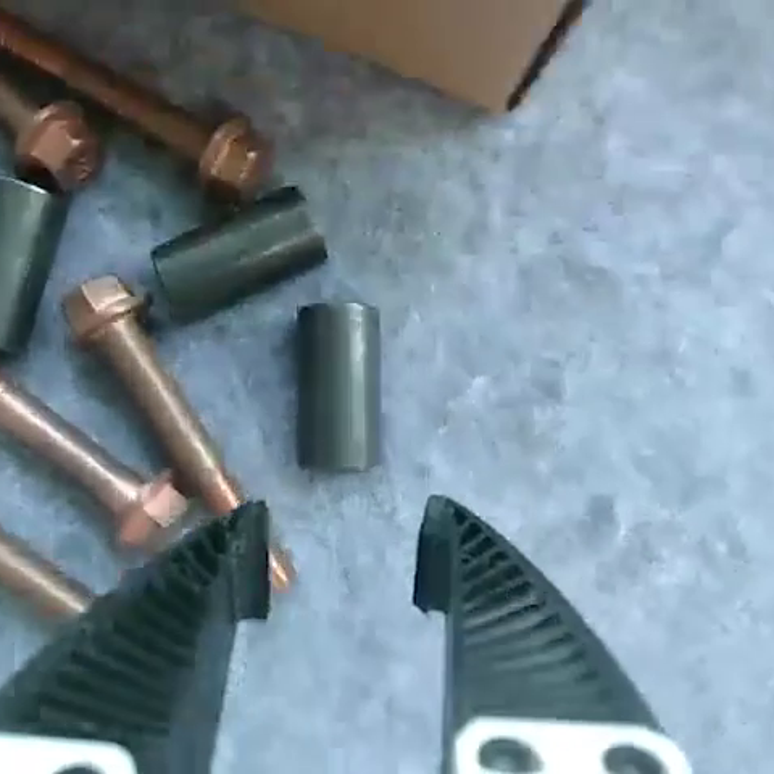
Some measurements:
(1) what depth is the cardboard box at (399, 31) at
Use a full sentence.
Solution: Looking through the camera, the cardboard box at (399, 31) is about 15.3 cm away.
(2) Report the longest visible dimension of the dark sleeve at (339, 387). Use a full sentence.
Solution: Taking its longest dimension, the dark sleeve at (339, 387) measures about 3.6 cm.
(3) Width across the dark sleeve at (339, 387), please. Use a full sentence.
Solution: The width of the dark sleeve at (339, 387) is 1.8 cm.
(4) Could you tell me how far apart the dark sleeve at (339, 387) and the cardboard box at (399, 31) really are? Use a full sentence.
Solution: The distance from the dark sleeve at (339, 387) to the cardboard box at (399, 31) is 7.6 cm.
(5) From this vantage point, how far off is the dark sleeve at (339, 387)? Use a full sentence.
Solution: Measured from the camera, the dark sleeve at (339, 387) is 15.5 cm away.
